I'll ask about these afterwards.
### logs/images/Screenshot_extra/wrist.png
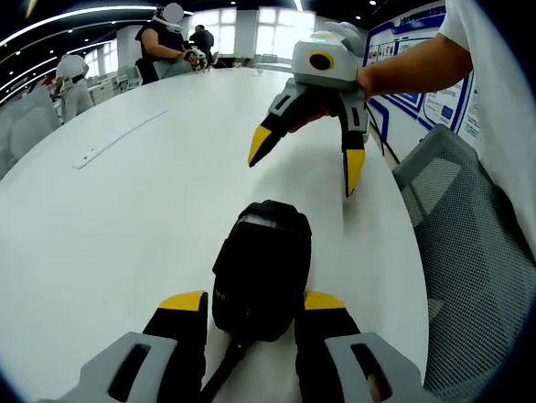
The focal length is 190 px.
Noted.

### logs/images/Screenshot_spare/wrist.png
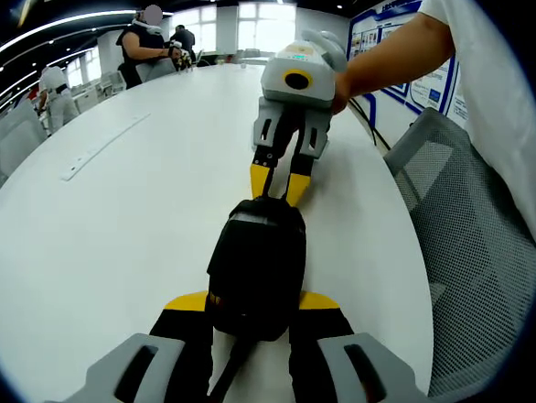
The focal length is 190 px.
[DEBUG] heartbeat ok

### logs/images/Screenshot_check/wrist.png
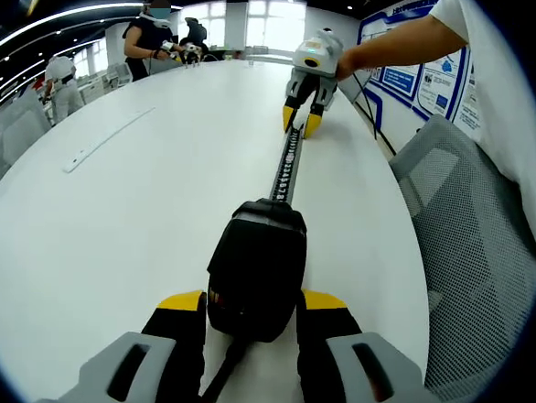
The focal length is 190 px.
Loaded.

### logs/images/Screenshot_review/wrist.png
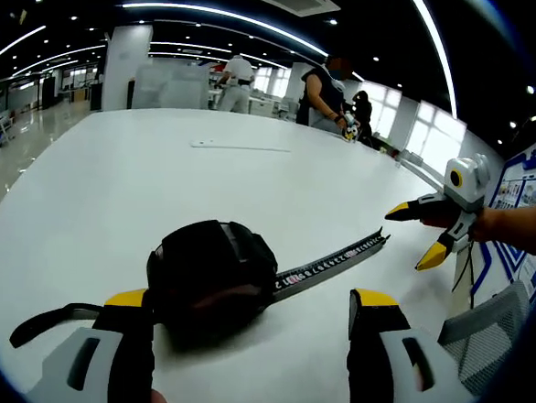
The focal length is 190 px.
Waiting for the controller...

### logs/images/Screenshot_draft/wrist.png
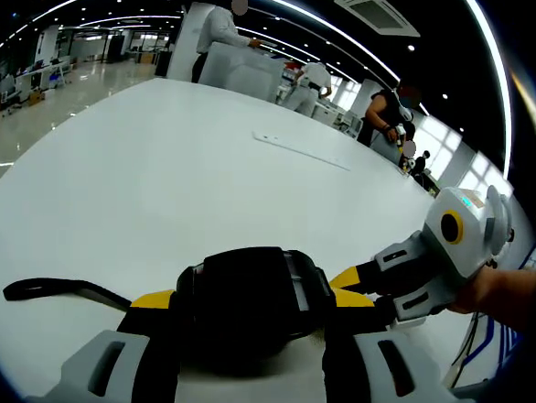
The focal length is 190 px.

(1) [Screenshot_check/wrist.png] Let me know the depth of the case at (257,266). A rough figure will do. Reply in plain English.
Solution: Roughly 0.08 m.
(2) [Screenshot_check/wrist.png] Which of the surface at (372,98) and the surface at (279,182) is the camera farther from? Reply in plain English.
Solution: The surface at (372,98), I'd say.
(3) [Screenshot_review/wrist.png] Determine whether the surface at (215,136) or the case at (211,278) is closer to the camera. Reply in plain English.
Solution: The case at (211,278) is in front.
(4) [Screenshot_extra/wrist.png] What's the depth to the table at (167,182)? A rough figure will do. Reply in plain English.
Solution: It's 0.24 m away.
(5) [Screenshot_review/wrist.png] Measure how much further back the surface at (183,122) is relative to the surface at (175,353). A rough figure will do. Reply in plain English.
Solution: It's 0.53 m farther away.
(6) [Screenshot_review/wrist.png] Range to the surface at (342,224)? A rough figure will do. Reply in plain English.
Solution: I'd estimate 0.32 m.
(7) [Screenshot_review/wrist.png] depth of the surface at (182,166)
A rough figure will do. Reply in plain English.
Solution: 0.34 m.
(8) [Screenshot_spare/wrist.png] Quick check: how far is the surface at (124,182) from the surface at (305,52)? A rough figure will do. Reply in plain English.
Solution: Straight line: 0.29 m.
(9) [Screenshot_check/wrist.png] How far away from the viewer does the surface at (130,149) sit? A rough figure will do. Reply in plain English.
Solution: Looks like 0.27 m.
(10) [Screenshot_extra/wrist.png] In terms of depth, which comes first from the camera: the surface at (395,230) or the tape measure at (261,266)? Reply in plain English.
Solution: That's the tape measure at (261,266).
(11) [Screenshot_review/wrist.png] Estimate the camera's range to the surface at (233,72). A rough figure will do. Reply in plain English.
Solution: Roughly 2.17 m from the viewpoint.
